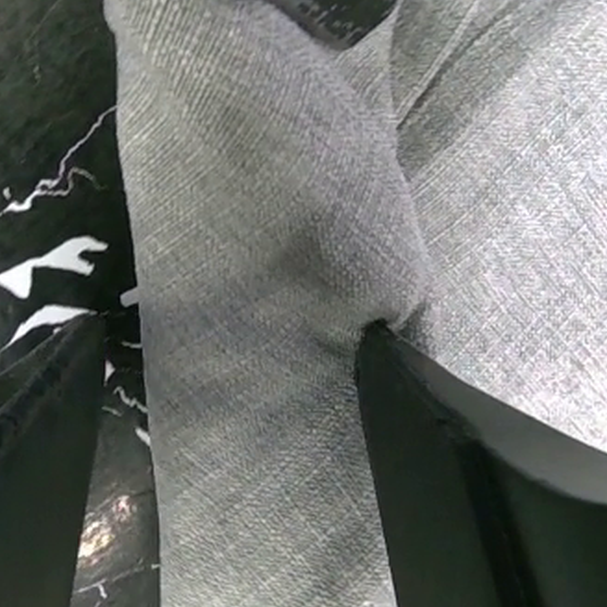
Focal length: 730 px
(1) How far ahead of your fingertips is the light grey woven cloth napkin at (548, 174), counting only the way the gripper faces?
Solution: 3.5 cm
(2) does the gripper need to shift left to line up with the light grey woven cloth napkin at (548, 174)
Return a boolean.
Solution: False
